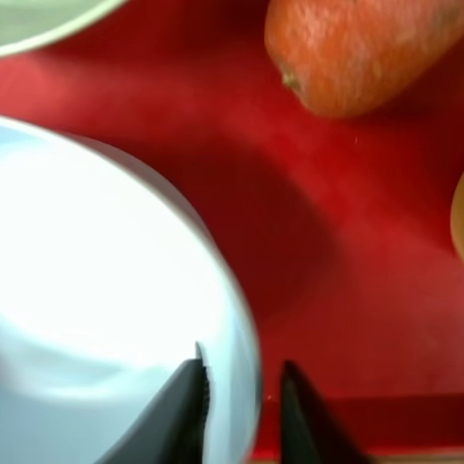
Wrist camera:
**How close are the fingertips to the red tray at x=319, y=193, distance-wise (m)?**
around 0.062 m

